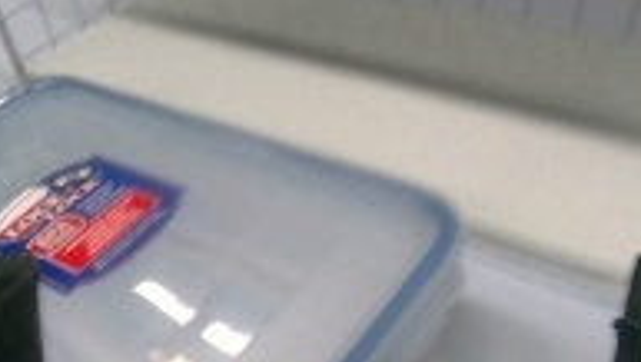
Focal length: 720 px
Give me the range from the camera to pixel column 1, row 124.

approximately 26.8 centimetres

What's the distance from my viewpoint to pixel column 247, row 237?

approximately 20.8 centimetres

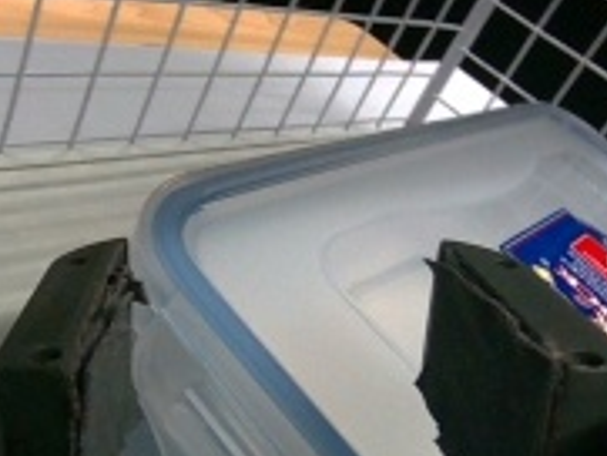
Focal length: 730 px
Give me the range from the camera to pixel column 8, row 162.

approximately 22.0 centimetres

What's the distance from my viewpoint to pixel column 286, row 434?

approximately 8.7 centimetres

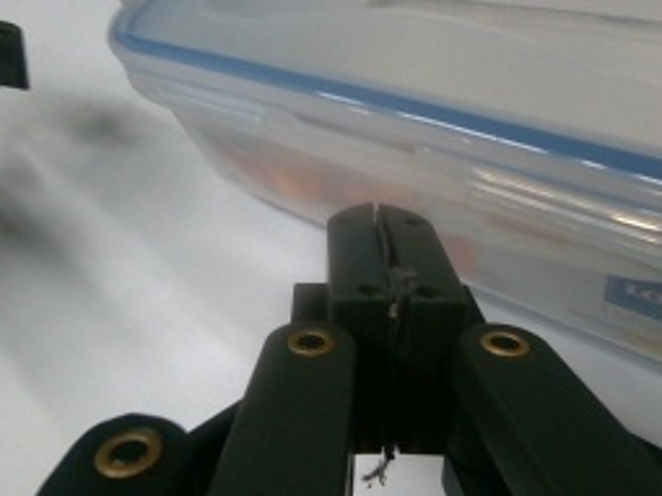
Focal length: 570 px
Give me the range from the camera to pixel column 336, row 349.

approximately 7.1 centimetres

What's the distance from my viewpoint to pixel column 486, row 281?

approximately 14.8 centimetres

